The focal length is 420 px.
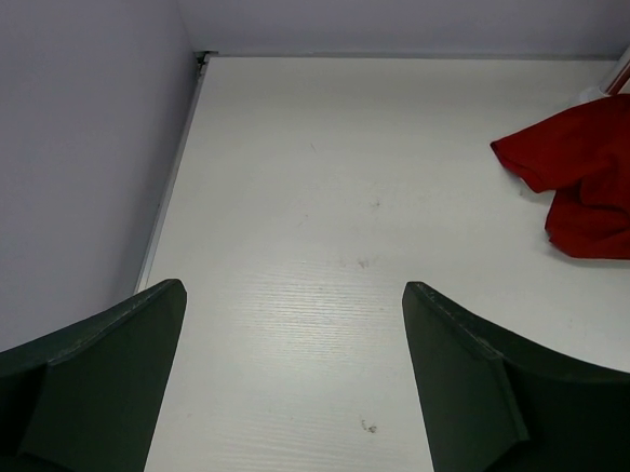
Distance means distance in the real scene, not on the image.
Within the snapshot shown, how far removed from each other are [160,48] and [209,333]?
429mm

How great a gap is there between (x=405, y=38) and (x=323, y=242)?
39.5 cm

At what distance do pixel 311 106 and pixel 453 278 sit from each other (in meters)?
0.34

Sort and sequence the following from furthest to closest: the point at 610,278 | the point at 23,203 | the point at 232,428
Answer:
the point at 610,278, the point at 232,428, the point at 23,203

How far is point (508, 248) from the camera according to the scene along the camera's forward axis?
1.713 ft

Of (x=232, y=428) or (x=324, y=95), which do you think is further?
(x=324, y=95)

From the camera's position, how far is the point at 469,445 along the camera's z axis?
3.43 inches

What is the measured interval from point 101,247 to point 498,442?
0.51m

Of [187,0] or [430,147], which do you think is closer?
[430,147]

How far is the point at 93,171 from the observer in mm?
473

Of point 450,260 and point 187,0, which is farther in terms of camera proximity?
point 187,0

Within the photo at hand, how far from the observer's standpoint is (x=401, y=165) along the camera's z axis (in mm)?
590

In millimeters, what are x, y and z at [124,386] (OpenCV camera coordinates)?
(-47, 37, 101)

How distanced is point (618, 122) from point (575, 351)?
1.044ft

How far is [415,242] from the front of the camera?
53.4 cm

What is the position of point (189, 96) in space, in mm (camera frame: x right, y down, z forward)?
(-221, -245, 739)

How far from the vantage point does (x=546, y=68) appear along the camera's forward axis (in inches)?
26.00

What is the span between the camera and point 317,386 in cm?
45.9

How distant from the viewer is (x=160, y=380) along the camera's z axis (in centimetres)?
12.6

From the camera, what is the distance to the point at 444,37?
0.69 m

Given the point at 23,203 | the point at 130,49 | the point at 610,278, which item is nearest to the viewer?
the point at 23,203

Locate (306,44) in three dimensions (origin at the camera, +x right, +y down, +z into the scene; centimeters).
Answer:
(-1.5, -32.7, 72.2)

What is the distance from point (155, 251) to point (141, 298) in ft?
1.53
